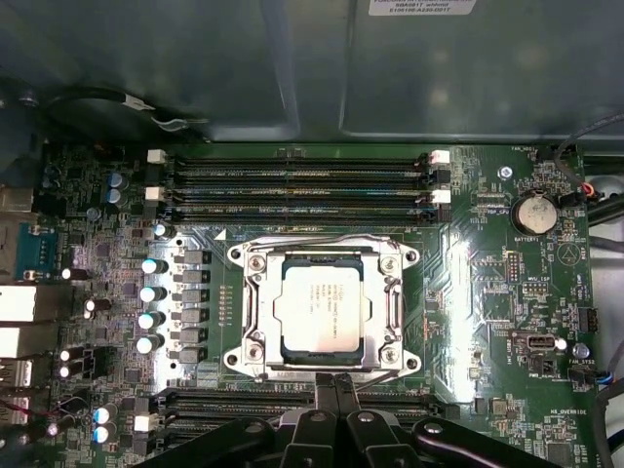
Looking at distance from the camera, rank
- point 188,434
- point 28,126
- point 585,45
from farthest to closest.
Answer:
1. point 188,434
2. point 28,126
3. point 585,45

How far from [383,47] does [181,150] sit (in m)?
0.13

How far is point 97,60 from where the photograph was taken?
0.14 metres

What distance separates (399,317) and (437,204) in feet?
0.20

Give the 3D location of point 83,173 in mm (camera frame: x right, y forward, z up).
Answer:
(-131, 218, 38)

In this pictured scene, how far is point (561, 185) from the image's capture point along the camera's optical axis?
0.688 feet

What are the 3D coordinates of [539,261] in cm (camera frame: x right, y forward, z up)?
(12.2, 20.5, -1.2)

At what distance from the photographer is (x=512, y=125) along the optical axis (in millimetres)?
192

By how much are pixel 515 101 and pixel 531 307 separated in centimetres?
10.6

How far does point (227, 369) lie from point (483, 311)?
138 mm

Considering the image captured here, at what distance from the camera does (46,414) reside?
0.650 ft

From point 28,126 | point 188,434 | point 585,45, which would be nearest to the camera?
point 585,45

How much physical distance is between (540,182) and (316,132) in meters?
0.13

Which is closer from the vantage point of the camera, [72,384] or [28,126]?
[28,126]

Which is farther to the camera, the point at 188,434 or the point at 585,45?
the point at 188,434

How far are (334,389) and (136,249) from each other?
0.448 ft

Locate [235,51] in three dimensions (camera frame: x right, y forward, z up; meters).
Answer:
(-0.027, 0.137, 0.067)

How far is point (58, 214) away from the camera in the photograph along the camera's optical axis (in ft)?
0.69

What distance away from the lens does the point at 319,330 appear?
0.20 m

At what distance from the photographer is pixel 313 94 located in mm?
166

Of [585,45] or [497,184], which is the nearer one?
[585,45]

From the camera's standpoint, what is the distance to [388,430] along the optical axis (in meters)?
0.10

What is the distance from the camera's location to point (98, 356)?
7.87 inches
